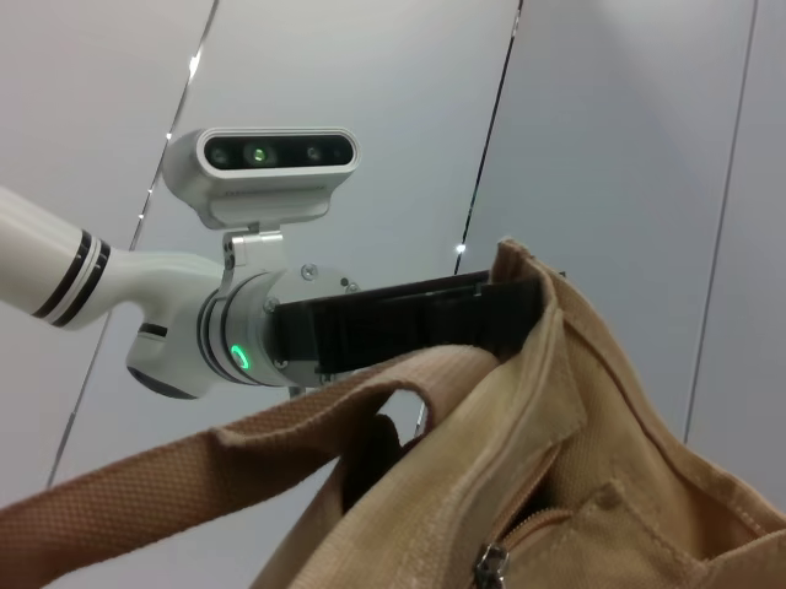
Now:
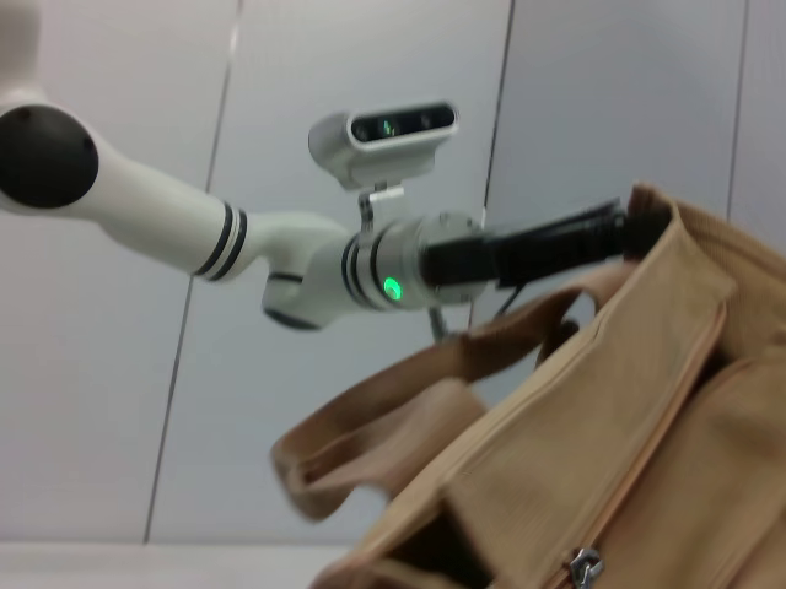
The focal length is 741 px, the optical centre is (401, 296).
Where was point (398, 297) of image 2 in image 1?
[247, 369]
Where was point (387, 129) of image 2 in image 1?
[259, 158]
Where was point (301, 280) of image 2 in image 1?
[165, 335]
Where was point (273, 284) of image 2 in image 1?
[142, 336]
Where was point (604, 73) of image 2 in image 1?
[592, 148]
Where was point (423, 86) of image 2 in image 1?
[401, 145]
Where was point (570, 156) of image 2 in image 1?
[548, 234]
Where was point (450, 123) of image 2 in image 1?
[346, 161]
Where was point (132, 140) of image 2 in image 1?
[63, 165]
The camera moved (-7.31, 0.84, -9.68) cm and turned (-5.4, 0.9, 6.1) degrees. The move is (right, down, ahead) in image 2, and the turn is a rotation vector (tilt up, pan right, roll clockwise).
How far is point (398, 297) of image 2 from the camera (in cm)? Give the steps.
Same point in image 1: (247, 369)
Lens distortion: small
Without the rotation = (247, 369) rotated by (5.4, -0.9, -6.1) degrees = (241, 316)
Shift in x = 241 - 398 = -157 px
Pixels from centre = 241 - 401 = -160 px
Depth = (focal length · move right - pixels from centre · move ahead) / shift = (741 · (-7.31) - (-160) · (-9.68)) / (-157) = (-5416.71 - 1548.8) / (-157) = -6965.51 / (-157) = 44.4 cm
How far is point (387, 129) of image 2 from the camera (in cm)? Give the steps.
Same point in image 1: (259, 158)
Lens distortion: small
Without the rotation = (259, 158) rotated by (5.4, -0.9, -6.1) degrees = (226, 101)
Shift in x = 226 - 387 = -161 px
Pixels from centre = 226 - 401 = -175 px
Depth = (focal length · move right - pixels from centre · move ahead) / shift = (741 · (-7.31) - (-175) · (-9.68)) / (-161) = (-5416.71 - 1694) / (-161) = -7110.71 / (-161) = 44.2 cm
